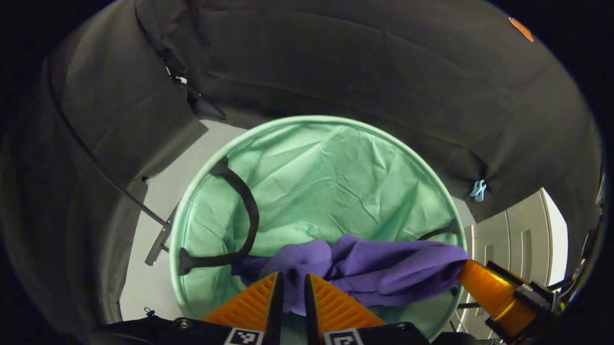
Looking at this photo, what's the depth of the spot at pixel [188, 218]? The range from the camera to the spot at pixel [188, 218] is 162 millimeters.
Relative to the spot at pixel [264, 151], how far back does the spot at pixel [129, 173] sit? The difference in camera distance, the spot at pixel [129, 173] minus the spot at pixel [264, 151], is 250 millimeters.
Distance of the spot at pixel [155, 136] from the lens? The spot at pixel [155, 136] is at a depth of 570 millimeters.
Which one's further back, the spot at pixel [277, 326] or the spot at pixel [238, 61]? In this photo, of the spot at pixel [277, 326] and the spot at pixel [238, 61], the more distant one is the spot at pixel [238, 61].
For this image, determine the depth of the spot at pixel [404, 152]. The range from the camera to the spot at pixel [404, 152] is 286 millimeters.
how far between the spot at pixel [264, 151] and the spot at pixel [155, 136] The actual distance between the spot at pixel [264, 151] and the spot at pixel [155, 136] is close to 583 millimeters.
